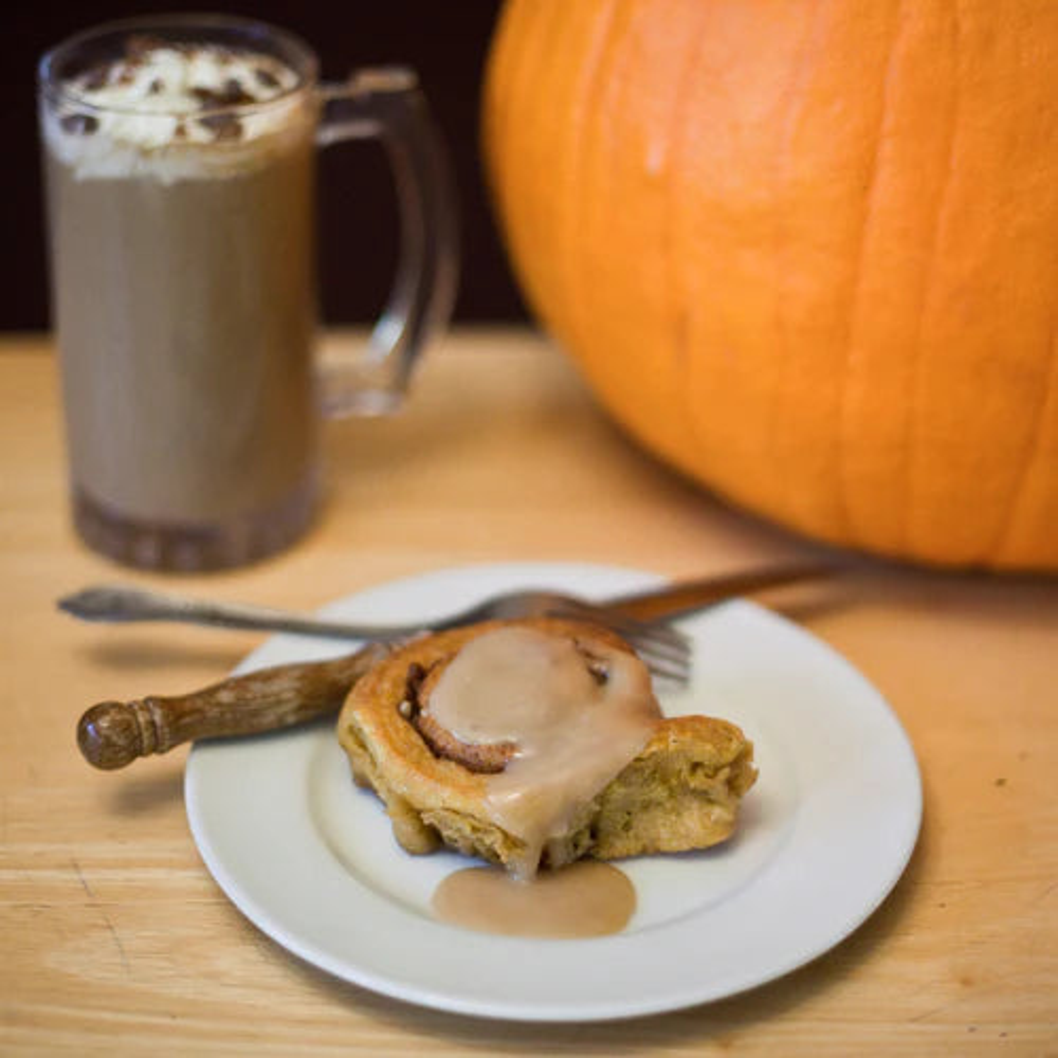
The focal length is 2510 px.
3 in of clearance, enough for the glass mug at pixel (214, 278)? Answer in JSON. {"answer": false}
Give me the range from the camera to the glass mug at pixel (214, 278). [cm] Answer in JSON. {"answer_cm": 70.3}
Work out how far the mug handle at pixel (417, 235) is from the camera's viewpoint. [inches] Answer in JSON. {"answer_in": 31.3}
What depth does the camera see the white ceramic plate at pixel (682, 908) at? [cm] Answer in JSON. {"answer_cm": 59.7}
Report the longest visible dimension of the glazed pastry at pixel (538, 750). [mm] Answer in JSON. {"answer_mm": 100}
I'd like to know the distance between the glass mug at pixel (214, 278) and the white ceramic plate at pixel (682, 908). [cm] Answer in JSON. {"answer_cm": 22.9}
